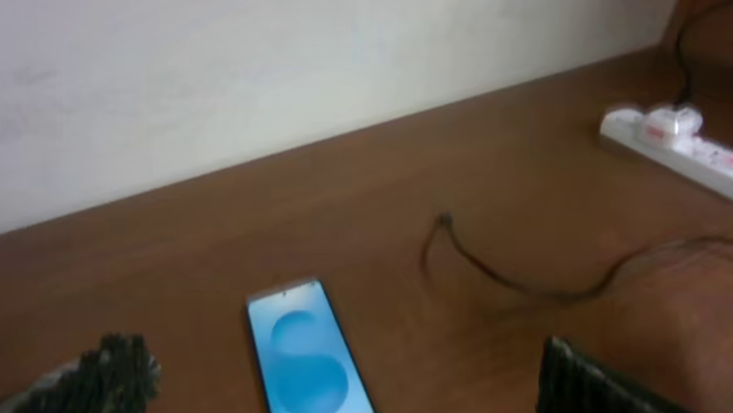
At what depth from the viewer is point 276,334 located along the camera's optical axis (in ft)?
1.171

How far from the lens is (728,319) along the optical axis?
367mm

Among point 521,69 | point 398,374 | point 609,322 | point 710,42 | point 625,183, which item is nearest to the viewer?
point 398,374

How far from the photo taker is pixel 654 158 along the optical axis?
559 millimetres

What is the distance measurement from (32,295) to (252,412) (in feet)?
0.910

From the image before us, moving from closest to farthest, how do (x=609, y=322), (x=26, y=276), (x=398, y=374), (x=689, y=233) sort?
(x=398, y=374) < (x=609, y=322) < (x=26, y=276) < (x=689, y=233)

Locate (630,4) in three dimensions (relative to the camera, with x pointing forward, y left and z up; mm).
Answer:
(802, -503, 384)

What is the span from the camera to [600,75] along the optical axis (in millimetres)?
777

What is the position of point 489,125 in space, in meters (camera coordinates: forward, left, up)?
(0.642, -0.189, 0.125)

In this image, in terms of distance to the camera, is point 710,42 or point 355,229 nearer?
point 355,229

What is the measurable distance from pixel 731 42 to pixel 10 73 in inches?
44.77

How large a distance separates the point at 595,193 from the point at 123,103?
22.49 inches

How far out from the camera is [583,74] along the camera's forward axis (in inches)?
30.70

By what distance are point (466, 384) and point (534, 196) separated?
0.267 metres

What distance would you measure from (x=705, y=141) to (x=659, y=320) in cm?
30.8

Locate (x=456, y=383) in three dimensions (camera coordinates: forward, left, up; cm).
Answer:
(32.6, -7.2, -14.0)

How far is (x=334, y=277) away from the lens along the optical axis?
16.32 inches

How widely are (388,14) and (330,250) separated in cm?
34.4

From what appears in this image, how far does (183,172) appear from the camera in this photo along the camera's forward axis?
55.3 cm

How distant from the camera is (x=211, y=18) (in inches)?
18.42

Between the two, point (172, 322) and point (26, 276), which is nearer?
point (172, 322)

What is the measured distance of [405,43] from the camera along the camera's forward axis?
61.2 centimetres

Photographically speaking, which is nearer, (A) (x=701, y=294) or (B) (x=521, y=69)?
(A) (x=701, y=294)
